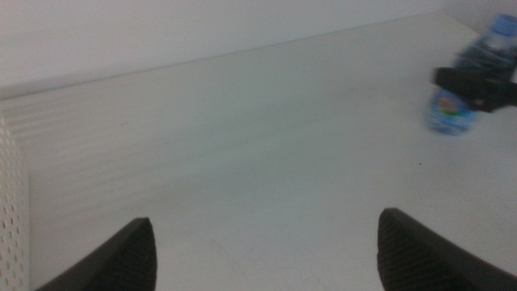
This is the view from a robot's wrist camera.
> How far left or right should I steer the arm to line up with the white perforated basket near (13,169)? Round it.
About 11 in left.
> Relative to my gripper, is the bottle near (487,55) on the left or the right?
Right, judging by the image.
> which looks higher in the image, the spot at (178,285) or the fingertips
In the image, the fingertips appear higher than the spot at (178,285).
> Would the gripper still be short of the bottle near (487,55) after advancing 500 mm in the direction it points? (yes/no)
no
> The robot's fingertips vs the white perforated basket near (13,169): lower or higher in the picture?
In the picture, the robot's fingertips appear lower than the white perforated basket near (13,169).
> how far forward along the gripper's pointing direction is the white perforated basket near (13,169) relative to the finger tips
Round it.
The white perforated basket near (13,169) is 10 in ahead.
